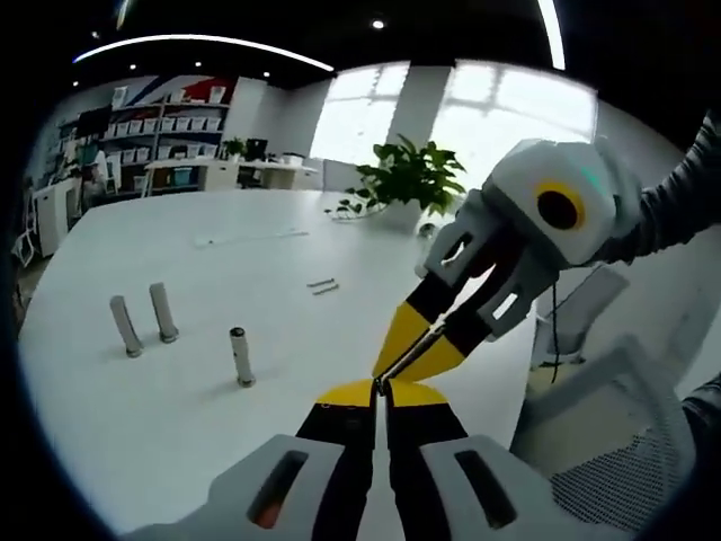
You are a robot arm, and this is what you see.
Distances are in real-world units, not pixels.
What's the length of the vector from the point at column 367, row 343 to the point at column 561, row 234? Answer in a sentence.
The actual distance between the point at column 367, row 343 and the point at column 561, row 234 is close to 0.246 meters.
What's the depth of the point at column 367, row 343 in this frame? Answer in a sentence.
As far as I can tell, the point at column 367, row 343 is 0.290 meters from the camera.
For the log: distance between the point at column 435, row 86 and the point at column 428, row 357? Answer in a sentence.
Going straight from the point at column 435, row 86 to the point at column 428, row 357 covers 3.227 meters.
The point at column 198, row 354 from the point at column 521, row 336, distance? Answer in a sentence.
Between the point at column 198, row 354 and the point at column 521, row 336, the distance is 0.514 meters.
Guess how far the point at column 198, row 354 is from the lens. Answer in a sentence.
As far as I can tell, the point at column 198, row 354 is 0.190 meters from the camera.
